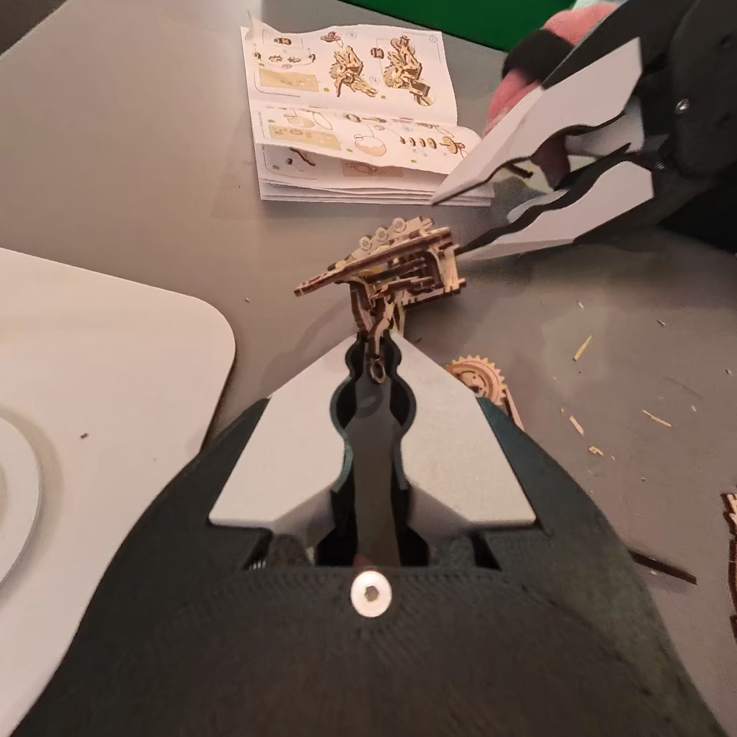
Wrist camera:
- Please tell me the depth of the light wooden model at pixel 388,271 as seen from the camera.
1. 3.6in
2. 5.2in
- 2
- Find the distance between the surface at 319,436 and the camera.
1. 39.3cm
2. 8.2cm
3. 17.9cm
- 2
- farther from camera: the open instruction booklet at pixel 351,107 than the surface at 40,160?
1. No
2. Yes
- 2
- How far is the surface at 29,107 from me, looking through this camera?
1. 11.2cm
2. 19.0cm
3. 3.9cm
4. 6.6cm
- 2
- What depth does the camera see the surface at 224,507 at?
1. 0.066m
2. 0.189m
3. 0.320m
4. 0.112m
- 1
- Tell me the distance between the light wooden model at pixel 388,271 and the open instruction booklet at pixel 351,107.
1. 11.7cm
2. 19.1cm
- 2
